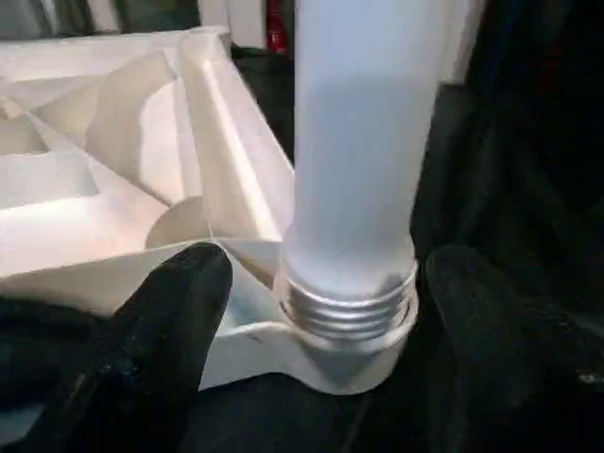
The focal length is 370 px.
Q: Estimate the distance that separates the point at 274,72 and the point at 449,410. In millimetres, please. Roughly is fine.
A: 527
Q: How much distance lies between the point at 346,430 and the point at 481,243, point to point (millimetres)? Roughly is fine.
A: 151
Q: How far does the point at 481,243 lie from the point of view of this shot (millimetres)? Roughly is fine.
A: 241
Q: how far between the point at 327,411 and the point at 279,94
In millimetres, please. Roughly is fine.
A: 419
Q: What's the camera depth reading for the point at 449,410 (millimetres)? Roughly is fine.
A: 155
Q: Are the camera and the point at 346,430 less than 100 mm apart?
A: Nope
Q: Tell me how far into the scene the point at 327,411 sits, measured from the camera. In millimetres, please. Roughly is fine.
A: 159
